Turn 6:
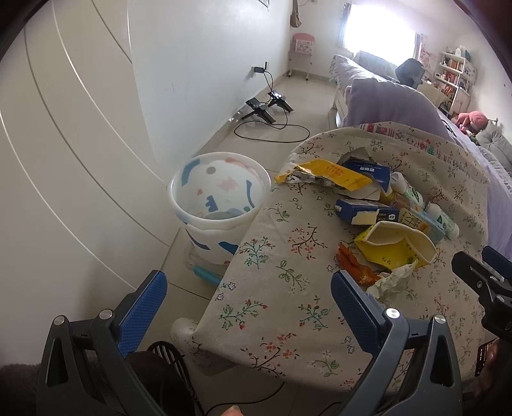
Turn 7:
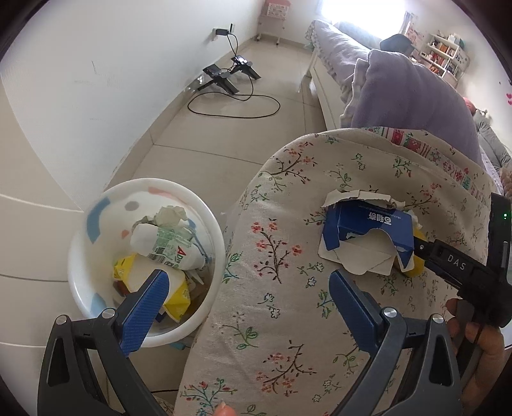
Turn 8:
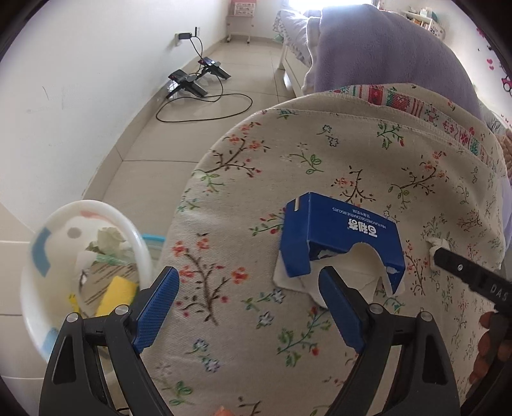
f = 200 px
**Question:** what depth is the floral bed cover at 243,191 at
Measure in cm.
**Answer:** About 15.9 centimetres

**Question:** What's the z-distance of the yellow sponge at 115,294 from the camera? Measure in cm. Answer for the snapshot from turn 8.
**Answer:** About 11.9 centimetres

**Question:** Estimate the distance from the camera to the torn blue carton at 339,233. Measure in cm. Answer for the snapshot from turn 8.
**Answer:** About 12.1 centimetres

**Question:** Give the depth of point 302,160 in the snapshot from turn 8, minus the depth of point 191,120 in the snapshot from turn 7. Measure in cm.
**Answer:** -56.3 centimetres

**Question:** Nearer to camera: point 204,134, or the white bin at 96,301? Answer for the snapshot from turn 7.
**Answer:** The white bin at 96,301

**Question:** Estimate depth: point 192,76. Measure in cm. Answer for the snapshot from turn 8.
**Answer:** About 77.6 centimetres

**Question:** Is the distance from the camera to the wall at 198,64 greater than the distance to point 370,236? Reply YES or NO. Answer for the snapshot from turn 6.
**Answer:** YES

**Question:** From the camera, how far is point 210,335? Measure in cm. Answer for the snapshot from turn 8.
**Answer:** About 10.4 centimetres

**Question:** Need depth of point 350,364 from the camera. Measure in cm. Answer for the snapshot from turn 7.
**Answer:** About 13.6 centimetres

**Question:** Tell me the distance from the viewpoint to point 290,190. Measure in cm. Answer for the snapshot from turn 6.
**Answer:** About 31.5 centimetres

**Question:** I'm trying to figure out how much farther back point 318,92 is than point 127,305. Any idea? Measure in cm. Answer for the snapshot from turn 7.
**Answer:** About 87.7 centimetres

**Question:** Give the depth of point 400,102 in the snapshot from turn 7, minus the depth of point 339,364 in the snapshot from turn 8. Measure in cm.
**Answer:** 6.5 centimetres

